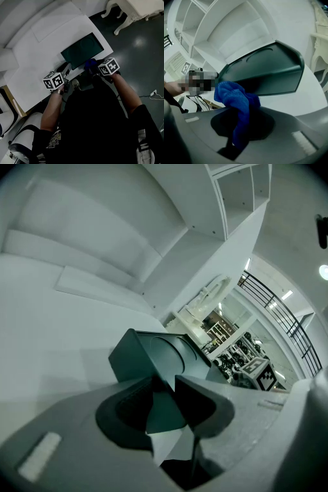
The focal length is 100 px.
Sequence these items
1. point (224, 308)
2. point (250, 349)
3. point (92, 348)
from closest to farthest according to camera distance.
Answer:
point (92, 348), point (250, 349), point (224, 308)

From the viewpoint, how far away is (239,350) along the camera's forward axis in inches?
115.01

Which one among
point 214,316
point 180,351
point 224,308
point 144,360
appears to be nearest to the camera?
point 144,360

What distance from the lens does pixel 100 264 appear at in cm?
32.0

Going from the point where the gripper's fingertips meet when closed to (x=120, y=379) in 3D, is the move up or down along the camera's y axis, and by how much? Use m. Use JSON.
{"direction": "down", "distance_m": 0.024}

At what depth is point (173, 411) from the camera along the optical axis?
0.289 feet

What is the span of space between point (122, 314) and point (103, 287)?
0.140 metres

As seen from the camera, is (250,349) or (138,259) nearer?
(138,259)

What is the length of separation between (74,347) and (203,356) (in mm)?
304

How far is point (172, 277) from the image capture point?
448 mm

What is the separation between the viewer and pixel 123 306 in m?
0.331

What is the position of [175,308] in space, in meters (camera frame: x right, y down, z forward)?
(0.122, -0.205, 1.034)

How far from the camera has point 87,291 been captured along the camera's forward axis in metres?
0.222

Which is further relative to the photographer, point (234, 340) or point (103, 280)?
point (234, 340)

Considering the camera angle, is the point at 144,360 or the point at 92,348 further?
the point at 92,348

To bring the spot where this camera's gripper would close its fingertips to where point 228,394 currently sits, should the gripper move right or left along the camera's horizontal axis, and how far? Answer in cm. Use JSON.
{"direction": "right", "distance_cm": 3.8}

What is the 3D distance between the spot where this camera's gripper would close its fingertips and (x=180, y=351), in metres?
0.086

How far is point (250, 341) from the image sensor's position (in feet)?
8.960

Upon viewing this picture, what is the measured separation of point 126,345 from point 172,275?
0.443 metres

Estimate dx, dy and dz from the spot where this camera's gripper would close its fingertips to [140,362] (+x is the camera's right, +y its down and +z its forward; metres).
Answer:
(-0.034, -0.012, 0.006)

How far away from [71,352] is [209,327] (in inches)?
189.01

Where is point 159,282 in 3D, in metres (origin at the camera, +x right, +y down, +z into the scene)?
(-0.025, -0.243, 0.492)

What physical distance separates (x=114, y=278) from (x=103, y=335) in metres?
0.355

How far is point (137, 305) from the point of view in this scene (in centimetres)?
40.7

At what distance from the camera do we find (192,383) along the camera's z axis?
0.077m

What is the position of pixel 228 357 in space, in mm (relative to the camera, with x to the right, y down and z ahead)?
(2298, 1053, 3020)

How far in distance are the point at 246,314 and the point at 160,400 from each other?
4061mm
